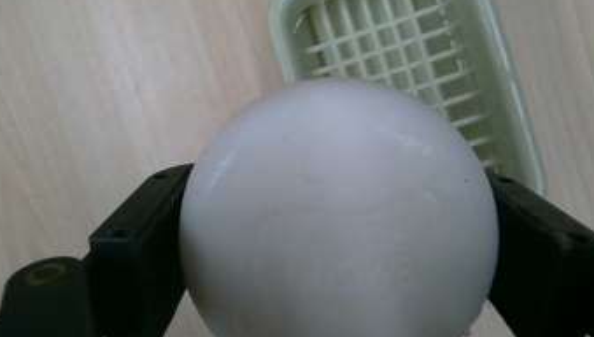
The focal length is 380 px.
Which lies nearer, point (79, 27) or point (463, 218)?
point (463, 218)

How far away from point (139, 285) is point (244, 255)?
19 millimetres

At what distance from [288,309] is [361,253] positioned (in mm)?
17

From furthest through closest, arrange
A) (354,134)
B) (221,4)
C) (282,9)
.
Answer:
(221,4)
(282,9)
(354,134)

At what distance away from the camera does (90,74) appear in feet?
0.600

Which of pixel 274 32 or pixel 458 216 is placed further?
pixel 274 32

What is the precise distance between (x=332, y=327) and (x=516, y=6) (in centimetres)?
17.3

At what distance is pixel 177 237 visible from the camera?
0.261 ft

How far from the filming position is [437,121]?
0.237 ft

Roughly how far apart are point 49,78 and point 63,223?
0.073 m

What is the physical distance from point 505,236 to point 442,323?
2.3 cm

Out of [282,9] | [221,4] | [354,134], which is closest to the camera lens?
[354,134]

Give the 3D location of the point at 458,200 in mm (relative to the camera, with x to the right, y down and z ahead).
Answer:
(29, 6, 69)

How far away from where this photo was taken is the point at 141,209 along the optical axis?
0.074 meters

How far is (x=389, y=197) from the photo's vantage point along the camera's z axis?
0.067 metres

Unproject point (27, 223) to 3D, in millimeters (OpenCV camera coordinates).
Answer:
(-137, 28, 190)

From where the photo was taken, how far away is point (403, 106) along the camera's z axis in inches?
2.80

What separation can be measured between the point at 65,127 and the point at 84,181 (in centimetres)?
2.9

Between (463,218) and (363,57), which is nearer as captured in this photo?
(463,218)

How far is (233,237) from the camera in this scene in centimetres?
7.0

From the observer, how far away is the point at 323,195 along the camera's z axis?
67 mm

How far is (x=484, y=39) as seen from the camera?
0.473ft

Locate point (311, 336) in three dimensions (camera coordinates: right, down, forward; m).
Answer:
(0.003, 0.031, 0.070)
